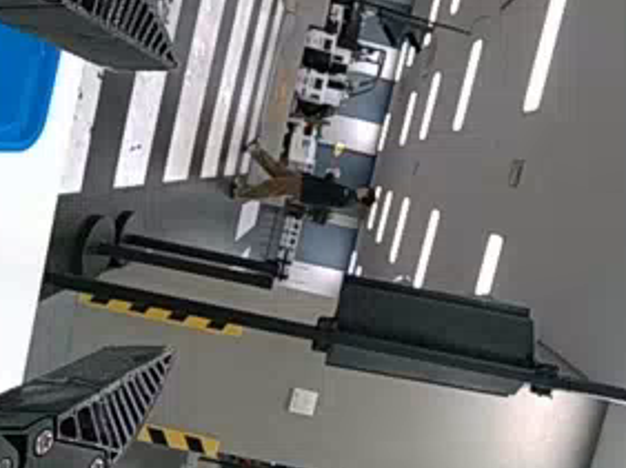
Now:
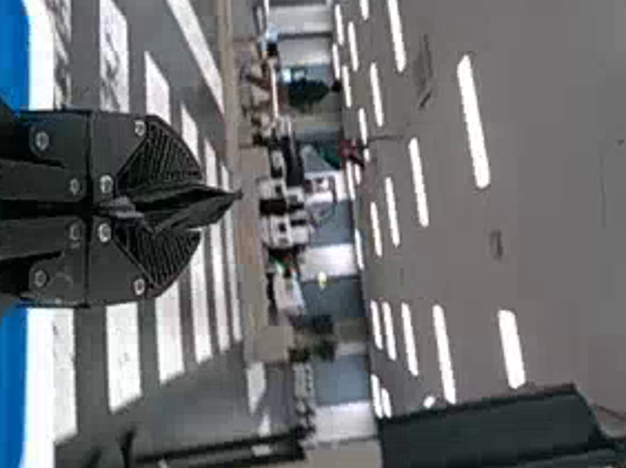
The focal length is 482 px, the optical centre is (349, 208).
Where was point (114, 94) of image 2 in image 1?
out of view
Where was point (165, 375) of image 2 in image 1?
[168, 177]
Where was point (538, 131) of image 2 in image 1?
[608, 74]
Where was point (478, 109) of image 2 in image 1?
[559, 30]
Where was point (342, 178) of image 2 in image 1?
[394, 56]
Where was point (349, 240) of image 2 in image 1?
[378, 120]
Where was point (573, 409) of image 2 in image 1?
[519, 328]
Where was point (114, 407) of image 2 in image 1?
[117, 184]
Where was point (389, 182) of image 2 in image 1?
[438, 76]
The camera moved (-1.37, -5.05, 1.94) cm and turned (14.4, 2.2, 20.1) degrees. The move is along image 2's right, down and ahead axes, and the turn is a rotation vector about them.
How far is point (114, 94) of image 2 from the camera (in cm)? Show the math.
In image 1: out of view, so can't triangulate
Estimated depth: about 267.0 cm
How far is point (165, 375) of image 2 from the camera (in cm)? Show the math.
In image 1: (168, 177)
Lens distortion: small
Corrected for the turn = (168, 177) rotated by (-14.4, -2.2, -20.1) degrees = (163, 369)
Parallax in y = 369 - 375 = -6 px, too small to triangulate
Estimated depth: about 304.5 cm
